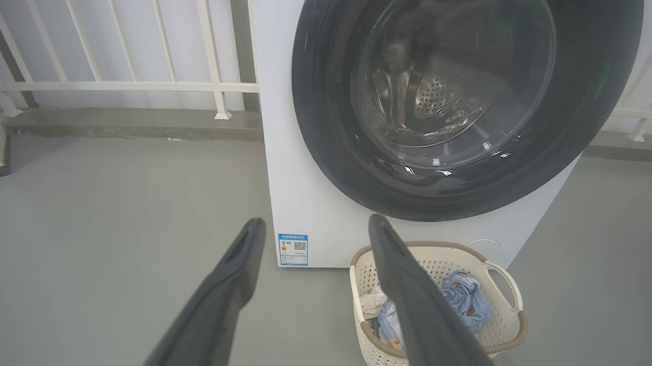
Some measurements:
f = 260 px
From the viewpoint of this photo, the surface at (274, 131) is 43 centimetres away.
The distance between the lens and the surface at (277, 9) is 33 centimetres.
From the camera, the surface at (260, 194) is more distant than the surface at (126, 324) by 36 centimetres.
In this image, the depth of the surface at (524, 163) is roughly 44 centimetres.
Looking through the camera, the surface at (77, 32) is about 94 centimetres away.
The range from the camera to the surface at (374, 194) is 47 centimetres.
